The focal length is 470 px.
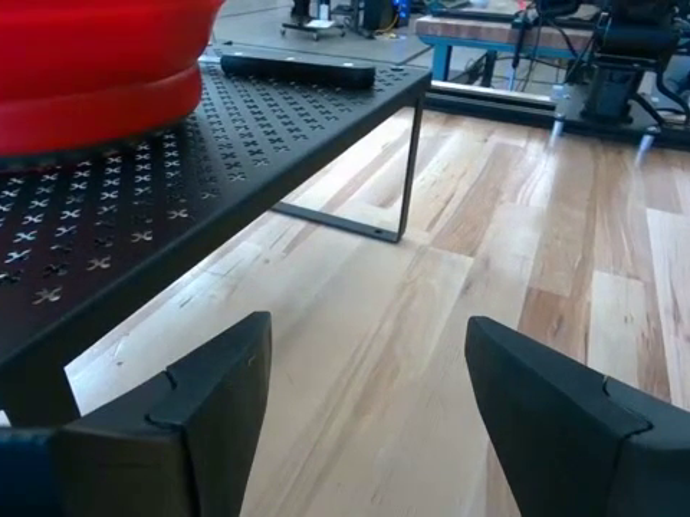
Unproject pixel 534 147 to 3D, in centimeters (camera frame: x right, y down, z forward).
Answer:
(23.9, -14.2, 60.0)

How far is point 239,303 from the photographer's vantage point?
1.087 feet

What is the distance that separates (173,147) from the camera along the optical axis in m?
0.208

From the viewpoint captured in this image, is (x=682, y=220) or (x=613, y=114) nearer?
(x=682, y=220)

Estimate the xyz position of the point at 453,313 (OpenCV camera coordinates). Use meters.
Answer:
(0.076, 0.039, 0.330)

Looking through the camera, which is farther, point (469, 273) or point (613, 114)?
point (613, 114)

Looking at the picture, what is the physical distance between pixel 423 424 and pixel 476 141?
45.1 centimetres

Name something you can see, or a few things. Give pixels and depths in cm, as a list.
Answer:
- slim dark knife (296, 66): 30.5 cm

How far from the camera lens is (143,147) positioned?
0.207 metres

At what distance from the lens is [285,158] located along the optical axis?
0.197 meters

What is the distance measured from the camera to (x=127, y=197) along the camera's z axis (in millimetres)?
165

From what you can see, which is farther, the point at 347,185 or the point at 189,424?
the point at 347,185

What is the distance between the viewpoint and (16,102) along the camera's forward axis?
0.154 meters

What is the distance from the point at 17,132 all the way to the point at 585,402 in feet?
0.620

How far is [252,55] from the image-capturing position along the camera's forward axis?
1.058ft

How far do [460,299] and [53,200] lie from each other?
10.47 inches

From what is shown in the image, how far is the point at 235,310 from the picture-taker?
1.063 ft

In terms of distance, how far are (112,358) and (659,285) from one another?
39.7cm
